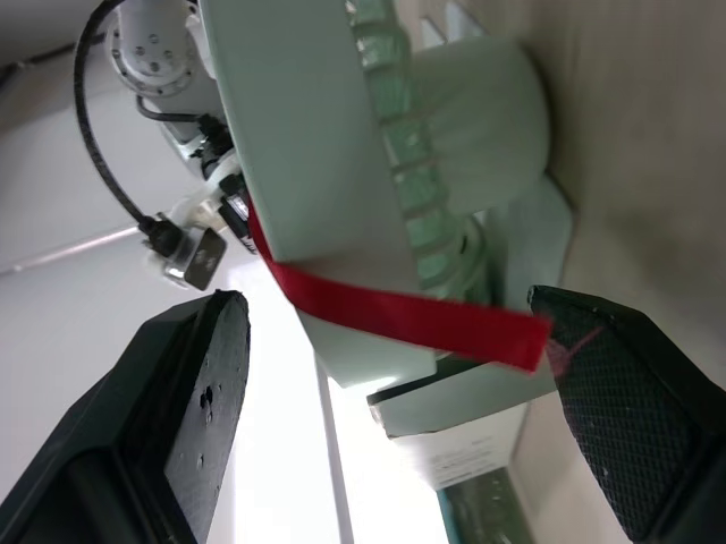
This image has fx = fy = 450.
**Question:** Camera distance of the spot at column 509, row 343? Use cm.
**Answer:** ~7.7cm

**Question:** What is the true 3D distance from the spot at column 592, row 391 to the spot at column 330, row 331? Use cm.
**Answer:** ~5.0cm

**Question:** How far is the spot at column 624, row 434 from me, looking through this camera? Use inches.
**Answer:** ~2.8in

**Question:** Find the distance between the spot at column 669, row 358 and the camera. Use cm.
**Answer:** ~6.5cm

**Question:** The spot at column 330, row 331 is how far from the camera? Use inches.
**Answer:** ~3.6in

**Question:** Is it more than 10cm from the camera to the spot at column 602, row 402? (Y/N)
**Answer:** N

